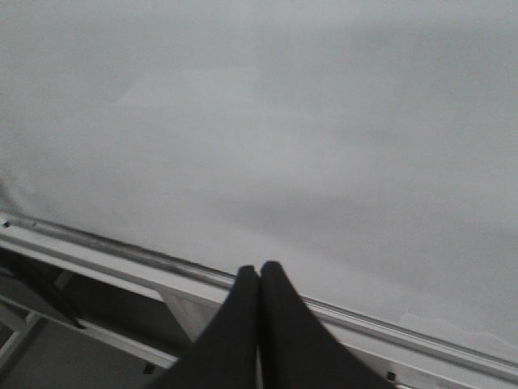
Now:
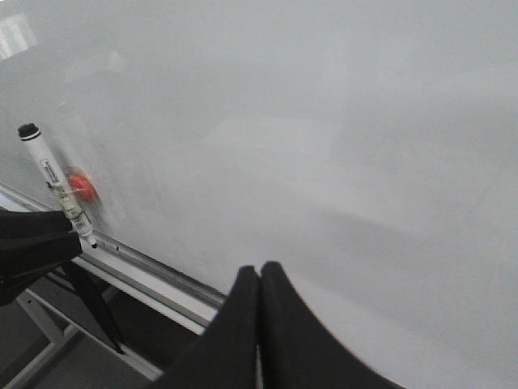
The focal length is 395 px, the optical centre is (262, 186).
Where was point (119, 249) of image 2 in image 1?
[36, 224]
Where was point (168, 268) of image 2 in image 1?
[89, 235]
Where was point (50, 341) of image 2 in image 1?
[13, 330]
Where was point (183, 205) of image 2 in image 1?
[77, 166]
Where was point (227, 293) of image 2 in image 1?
[150, 249]
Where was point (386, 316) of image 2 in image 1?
[290, 240]
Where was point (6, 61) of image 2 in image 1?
out of view
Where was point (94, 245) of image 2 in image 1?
[6, 224]
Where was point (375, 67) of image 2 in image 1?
out of view
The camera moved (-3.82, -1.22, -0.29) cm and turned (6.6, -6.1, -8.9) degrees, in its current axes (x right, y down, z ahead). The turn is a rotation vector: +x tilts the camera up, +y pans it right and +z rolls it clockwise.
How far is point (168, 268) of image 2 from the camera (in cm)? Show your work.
Match in image 1: (89, 235)
Lens distortion: small
Corrected for the turn = (89, 235) rotated by (-6.6, 6.1, 8.9) degrees = (126, 255)
Parallax in x = 126 - 168 = -42 px
Pixels from centre = 126 - 262 = -136 px
Depth = (focal length × move right - pixels from centre × move ahead) / parallax = (395 × (-3.82) - (-136) × (-0.29)) / (-42) = (-1508.9 - 39.44) / (-42) = -1548.34 / (-42) = 36.9 cm
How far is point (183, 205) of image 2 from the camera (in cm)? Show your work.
Match in image 1: (77, 166)
Lens distortion: small
Corrected for the turn = (77, 166) rotated by (-6.6, 6.1, 8.9) degrees = (128, 187)
Parallax in x = 128 - 183 = -55 px
Pixels from centre = 128 - 262 = -134 px
Depth = (focal length × move right - pixels from centre × move ahead) / parallax = (395 × (-3.82) - (-134) × (-0.29)) / (-55) = (-1508.9 - 38.86) / (-55) = -1547.76 / (-55) = 28.1 cm
